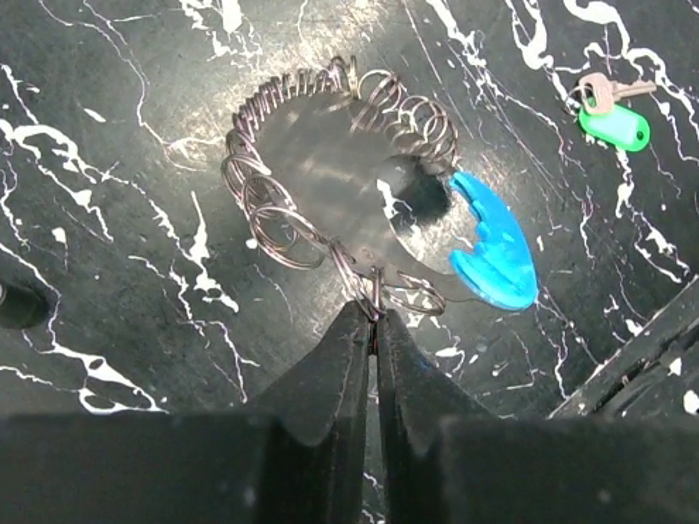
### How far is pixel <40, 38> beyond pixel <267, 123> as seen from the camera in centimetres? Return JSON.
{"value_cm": 9.1}

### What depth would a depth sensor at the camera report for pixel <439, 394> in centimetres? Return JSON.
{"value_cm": 8.5}

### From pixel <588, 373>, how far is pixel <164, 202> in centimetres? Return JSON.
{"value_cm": 26.5}

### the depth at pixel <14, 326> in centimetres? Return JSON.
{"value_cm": 26.0}

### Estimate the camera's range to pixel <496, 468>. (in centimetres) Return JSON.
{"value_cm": 3.2}

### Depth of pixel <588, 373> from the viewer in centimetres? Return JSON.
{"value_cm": 33.6}

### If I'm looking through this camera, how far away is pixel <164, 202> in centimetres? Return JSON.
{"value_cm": 27.8}

